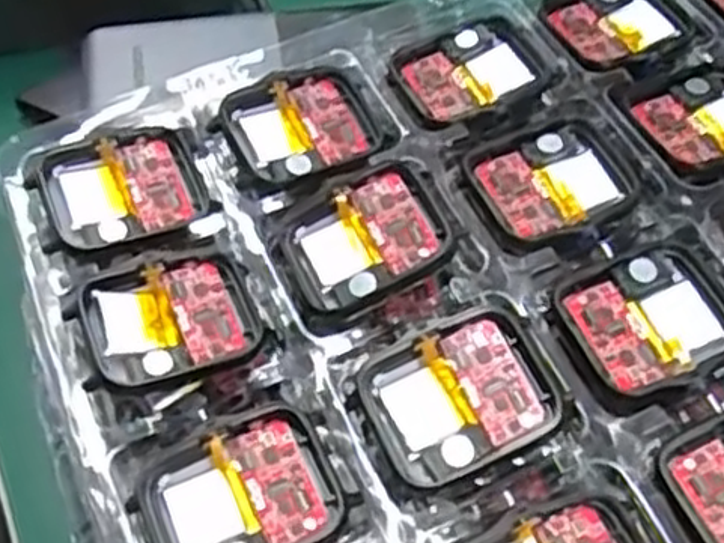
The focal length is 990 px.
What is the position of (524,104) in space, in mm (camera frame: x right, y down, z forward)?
(49, -50, 294)

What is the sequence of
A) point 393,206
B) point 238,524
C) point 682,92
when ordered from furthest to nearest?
point 682,92 → point 393,206 → point 238,524

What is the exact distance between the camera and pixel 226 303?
0.265 m

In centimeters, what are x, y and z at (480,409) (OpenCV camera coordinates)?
(2.9, 3.3, 23.8)

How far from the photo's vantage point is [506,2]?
12.67 inches

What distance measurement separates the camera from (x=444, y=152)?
288 mm

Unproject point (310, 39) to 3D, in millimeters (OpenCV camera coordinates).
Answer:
(-17, -75, 317)

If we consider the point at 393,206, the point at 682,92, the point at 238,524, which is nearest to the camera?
the point at 238,524

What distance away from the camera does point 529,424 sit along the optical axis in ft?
0.770

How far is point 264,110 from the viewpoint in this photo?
0.971ft

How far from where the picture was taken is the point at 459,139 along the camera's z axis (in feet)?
0.949

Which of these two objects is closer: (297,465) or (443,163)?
(297,465)

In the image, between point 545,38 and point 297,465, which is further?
point 545,38

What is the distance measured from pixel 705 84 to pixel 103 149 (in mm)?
184

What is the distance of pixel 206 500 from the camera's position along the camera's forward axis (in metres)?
0.233

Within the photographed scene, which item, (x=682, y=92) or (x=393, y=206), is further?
(x=682, y=92)

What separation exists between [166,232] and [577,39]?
0.479 feet

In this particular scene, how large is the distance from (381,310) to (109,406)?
74mm

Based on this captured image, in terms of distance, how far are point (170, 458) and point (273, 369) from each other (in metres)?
0.034

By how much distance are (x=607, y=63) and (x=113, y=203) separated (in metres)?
0.155

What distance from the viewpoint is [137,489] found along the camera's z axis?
23.6 cm

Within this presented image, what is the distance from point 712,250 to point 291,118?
0.127 m

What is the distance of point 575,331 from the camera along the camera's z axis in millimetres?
255
